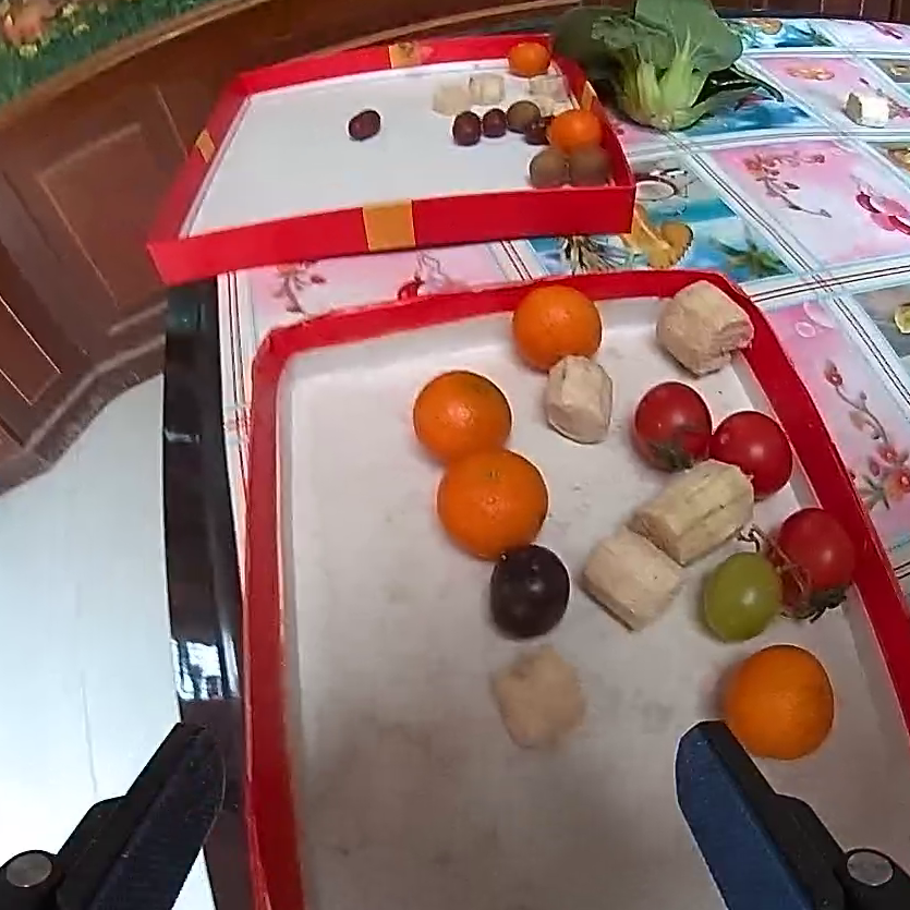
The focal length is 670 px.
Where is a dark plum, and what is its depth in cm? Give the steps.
Pixel: (529, 589)
Edge pixels: (529, 545), (529, 639)
Size in the image = 639 - 545 = 94 px
True size ≈ 2.9 cm
Depth = focal length * true size / size in the image = 670 * 2.9 / 94 = 20.7 cm
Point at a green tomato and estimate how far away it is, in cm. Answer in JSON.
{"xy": [740, 596], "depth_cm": 19.7}
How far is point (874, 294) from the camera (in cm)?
27.9
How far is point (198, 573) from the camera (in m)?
0.257
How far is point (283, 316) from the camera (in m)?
0.311
